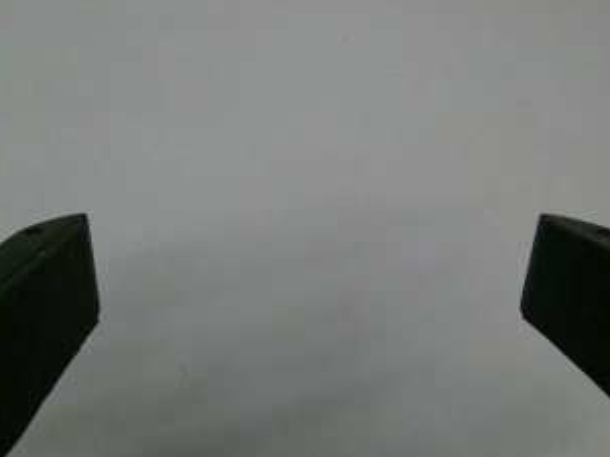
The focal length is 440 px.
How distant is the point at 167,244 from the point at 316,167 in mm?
63

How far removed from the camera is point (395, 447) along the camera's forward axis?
12.8 centimetres

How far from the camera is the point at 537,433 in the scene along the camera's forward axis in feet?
0.448

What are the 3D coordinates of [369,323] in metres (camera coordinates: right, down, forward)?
(0.021, 0.031, 0.145)

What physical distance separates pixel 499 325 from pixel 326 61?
13.2 cm

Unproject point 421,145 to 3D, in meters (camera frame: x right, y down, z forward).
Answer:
(0.048, -0.035, 0.186)

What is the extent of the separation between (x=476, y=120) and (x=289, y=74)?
0.085m

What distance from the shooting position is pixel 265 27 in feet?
0.678

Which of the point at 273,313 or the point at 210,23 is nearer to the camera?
the point at 273,313

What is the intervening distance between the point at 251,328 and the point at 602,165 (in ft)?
0.538

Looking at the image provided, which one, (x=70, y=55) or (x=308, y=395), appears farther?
(x=70, y=55)

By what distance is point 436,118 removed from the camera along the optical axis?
0.638 ft

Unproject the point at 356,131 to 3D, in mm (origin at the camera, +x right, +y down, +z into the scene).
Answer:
(21, -40, 184)

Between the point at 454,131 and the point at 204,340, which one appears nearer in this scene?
the point at 204,340

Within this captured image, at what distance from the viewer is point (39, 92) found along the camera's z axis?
0.168m

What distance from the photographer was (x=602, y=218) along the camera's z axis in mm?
180

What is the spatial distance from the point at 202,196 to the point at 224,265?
1.12 inches

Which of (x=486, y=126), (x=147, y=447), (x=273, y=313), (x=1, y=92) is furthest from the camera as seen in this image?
(x=486, y=126)

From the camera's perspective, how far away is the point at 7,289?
0.201 feet

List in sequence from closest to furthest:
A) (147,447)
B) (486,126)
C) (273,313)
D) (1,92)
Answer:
(147,447) < (273,313) < (1,92) < (486,126)

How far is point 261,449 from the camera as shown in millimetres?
123

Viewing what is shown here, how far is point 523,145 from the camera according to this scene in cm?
19.4

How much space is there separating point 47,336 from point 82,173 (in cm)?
9.8
